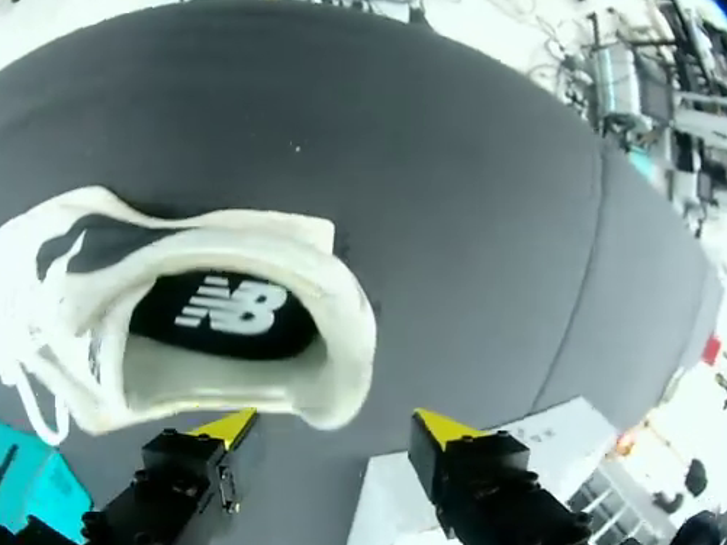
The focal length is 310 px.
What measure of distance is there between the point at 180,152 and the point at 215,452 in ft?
0.541

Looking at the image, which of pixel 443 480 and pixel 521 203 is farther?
pixel 521 203

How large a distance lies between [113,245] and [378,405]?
0.244m

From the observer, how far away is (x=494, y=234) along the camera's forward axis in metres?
0.232

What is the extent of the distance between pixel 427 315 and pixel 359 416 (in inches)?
4.31

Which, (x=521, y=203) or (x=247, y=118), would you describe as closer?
(x=247, y=118)

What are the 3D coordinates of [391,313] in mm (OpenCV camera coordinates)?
(21, 31, 226)

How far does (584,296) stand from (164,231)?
41.4 cm

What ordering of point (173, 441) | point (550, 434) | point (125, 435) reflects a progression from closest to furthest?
point (173, 441) < point (125, 435) < point (550, 434)

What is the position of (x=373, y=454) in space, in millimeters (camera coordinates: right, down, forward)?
(13, 186, 275)

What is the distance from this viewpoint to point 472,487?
0.062 meters

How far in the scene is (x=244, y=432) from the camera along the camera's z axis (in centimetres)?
9.0

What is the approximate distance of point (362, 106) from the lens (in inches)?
6.87

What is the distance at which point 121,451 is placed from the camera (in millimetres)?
196

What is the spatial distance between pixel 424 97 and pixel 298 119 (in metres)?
0.087

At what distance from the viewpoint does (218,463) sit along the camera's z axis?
0.067m

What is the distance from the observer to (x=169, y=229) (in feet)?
0.521

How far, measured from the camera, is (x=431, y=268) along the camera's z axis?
0.735ft

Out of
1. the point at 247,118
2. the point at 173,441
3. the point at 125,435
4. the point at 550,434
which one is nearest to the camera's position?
the point at 173,441

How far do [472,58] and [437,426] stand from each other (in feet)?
0.793

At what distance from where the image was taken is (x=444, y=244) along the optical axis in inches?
8.70

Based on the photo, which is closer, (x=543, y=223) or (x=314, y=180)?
(x=314, y=180)

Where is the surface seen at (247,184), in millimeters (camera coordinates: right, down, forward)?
(-69, -54, 170)
